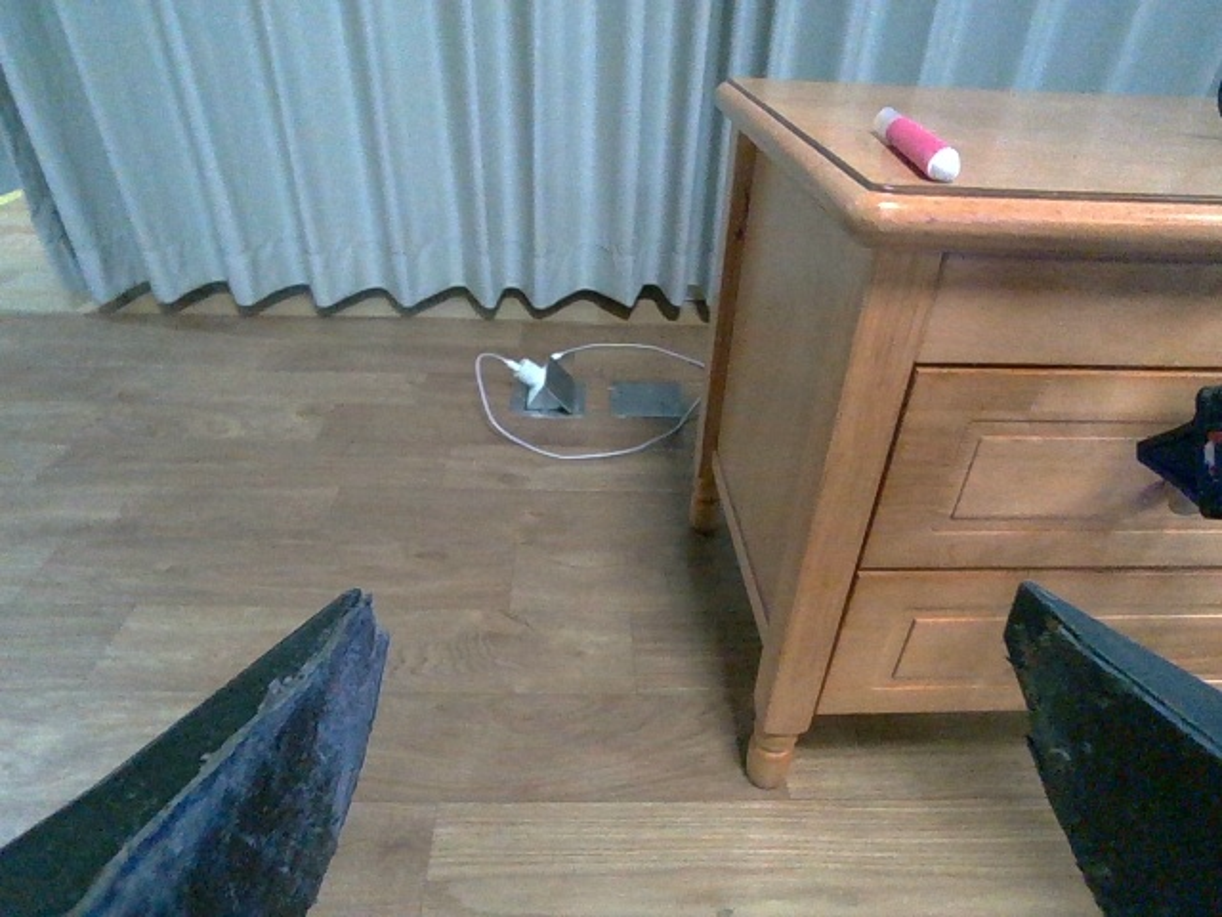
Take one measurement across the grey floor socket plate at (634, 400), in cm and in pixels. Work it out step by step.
True span ≈ 11.5 cm
Edge pixels: (611, 400), (682, 400)
Span in pixels = 682 - 611 = 71 px
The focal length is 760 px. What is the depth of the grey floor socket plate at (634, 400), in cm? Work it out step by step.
Distance from the camera = focal length × true span / span in pixels = 760 × 11.5 / 71 = 123.1 cm
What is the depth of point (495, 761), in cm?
68.3
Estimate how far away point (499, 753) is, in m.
0.689
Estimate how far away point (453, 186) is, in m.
1.370
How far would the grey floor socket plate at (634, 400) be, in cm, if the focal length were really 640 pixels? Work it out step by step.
Distance from the camera = focal length × true span / span in pixels = 640 × 11.5 / 71 = 103.7 cm
